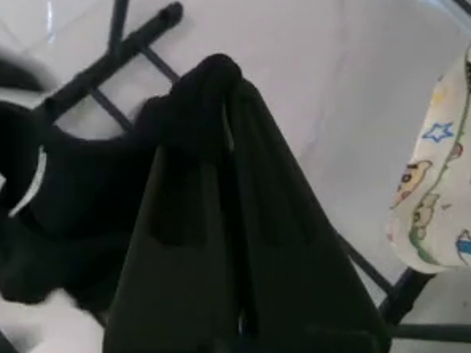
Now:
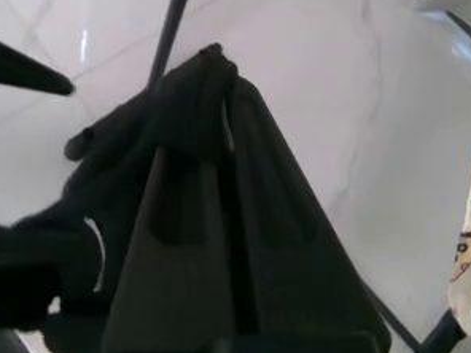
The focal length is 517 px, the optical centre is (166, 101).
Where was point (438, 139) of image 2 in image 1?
[404, 85]
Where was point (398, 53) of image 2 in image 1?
[362, 1]
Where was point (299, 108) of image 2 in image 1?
[265, 64]
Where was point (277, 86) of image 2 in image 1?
[242, 43]
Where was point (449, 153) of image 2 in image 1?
[415, 98]
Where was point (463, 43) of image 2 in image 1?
out of view
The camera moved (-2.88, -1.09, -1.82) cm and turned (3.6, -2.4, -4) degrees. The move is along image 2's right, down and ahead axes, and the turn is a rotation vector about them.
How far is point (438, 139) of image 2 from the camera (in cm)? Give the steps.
Match in image 1: (404, 85)
Lens distortion: small
With the camera's turn undone = (404, 85) rotated by (-3.6, 2.4, 4) degrees = (430, 135)
Shift in x = 430 - 438 = -8 px, too small to triangulate
Estimated depth ≈ 117.6 cm
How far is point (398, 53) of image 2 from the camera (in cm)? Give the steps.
Match in image 1: (362, 1)
Lens distortion: small
With the camera's turn undone = (362, 1) rotated by (-3.6, 2.4, 4) degrees = (391, 48)
Shift in x = 391 - 398 = -7 px, too small to triangulate
Estimated depth ≈ 126.3 cm
